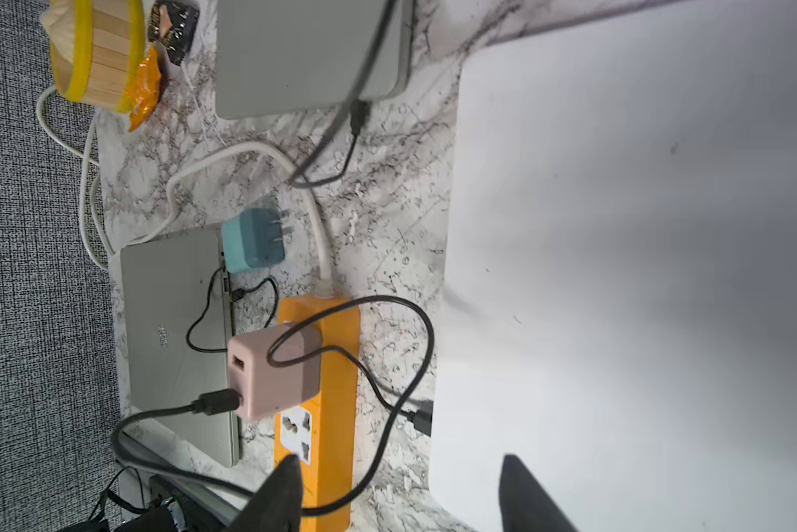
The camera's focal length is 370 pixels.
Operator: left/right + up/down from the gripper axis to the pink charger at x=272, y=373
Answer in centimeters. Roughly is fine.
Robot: 7 cm to the left; 5 cm down.
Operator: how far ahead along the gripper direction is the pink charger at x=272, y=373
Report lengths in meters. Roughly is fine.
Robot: About 0.09 m.
